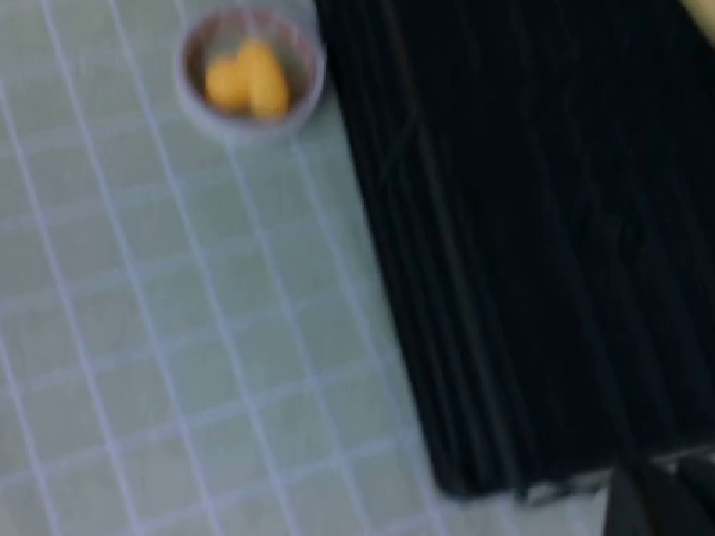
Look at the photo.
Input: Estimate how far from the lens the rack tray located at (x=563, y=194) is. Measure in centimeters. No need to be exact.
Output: Roughly 55 centimeters.
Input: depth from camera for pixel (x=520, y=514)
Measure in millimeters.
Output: It's about 505 millimeters away.
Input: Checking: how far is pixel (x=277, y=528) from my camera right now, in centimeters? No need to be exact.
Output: Around 48 centimeters.
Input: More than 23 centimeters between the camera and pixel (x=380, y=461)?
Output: Yep.
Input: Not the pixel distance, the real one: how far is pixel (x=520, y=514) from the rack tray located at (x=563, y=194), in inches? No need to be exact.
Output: Roughly 8 inches.
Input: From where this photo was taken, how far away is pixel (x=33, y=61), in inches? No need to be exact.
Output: 20 inches from the camera.
